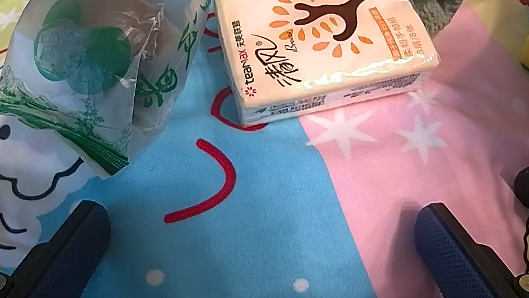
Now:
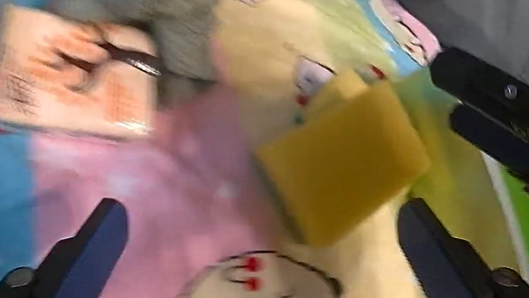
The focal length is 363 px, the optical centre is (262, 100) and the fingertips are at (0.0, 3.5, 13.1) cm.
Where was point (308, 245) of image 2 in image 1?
out of view
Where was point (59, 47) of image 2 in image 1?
[294, 2]
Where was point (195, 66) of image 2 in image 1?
out of view
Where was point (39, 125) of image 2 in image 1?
[308, 98]
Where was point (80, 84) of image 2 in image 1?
[341, 31]
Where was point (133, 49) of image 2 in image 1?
out of view
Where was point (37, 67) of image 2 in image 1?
[280, 30]
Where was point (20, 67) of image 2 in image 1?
[259, 37]
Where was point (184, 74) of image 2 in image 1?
out of view
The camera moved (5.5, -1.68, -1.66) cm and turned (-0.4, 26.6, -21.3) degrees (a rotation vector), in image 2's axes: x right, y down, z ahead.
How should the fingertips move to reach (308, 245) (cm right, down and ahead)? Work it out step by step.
Match in image 1: out of view, so can't triangulate
Depth ≈ 17.7 cm
Right of the camera ≈ 2.4 cm
Down from the camera ≈ 7.5 cm
Offset = (right, down, depth) − fingertips = (2.4, 7.5, 17.7) − (0.0, 3.5, 13.1) = (2.4, 4.0, 4.6) cm
Between the fingers? no
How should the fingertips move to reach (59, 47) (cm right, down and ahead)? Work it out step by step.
Match in image 1: (294, 2)
Lens distortion: too large to triangulate
Depth ≈ 13.8 cm
Right of the camera ≈ -8.7 cm
Down from the camera ≈ -2.3 cm
Offset = (right, down, depth) − fingertips = (-8.7, -2.3, 13.8) − (0.0, 3.5, 13.1) = (-8.7, -5.8, 0.7) cm
Between the fingers? no
